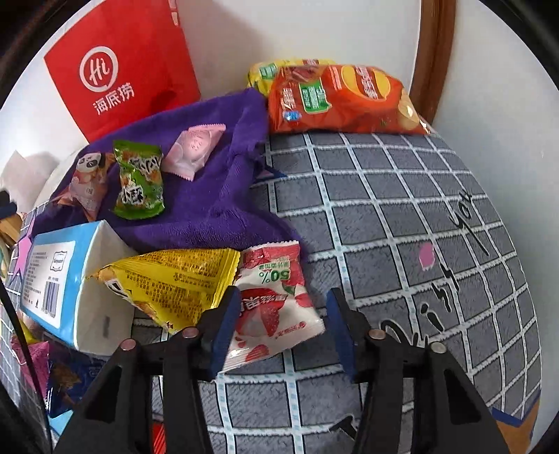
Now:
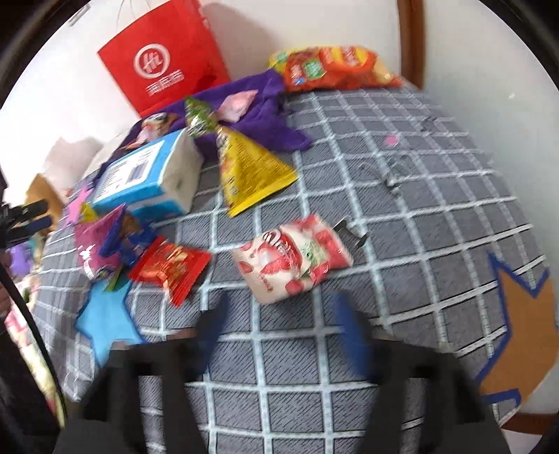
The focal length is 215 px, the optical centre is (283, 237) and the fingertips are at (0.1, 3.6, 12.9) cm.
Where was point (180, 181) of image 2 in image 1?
[107, 320]
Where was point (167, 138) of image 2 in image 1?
[81, 234]
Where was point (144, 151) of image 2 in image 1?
[58, 251]
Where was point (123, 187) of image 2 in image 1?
[41, 314]
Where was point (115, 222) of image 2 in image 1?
[47, 366]
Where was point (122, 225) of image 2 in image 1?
[56, 375]
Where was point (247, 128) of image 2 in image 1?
[196, 235]
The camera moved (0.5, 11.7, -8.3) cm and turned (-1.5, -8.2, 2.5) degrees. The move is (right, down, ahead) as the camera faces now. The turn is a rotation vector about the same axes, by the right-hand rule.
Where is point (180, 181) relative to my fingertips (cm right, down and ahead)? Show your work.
Same point in image 1: (107, 320)
Lens distortion: too large to triangulate
Depth by eye ~ 19.6 cm
Right of the camera ~ -10.5 cm
Down from the camera ~ -5.7 cm
From the fingertips = (right, down, depth) - fingertips = (-10.5, -5.7, 19.6) - (0.1, 3.6, 12.9) = (-10.6, -9.3, 6.7) cm
Would the fingertips close on that exact spot? no
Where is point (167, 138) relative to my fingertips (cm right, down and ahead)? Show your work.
Same point in image 1: (81, 234)
Lens distortion: too large to triangulate
Depth by eye ~ 19.9 cm
Right of the camera ~ -13.2 cm
Down from the camera ~ -11.2 cm
From the fingertips = (right, down, depth) - fingertips = (-13.2, -11.2, 19.9) - (0.1, 3.6, 12.9) = (-13.3, -14.8, 7.0) cm
Would the fingertips close on that exact spot? no
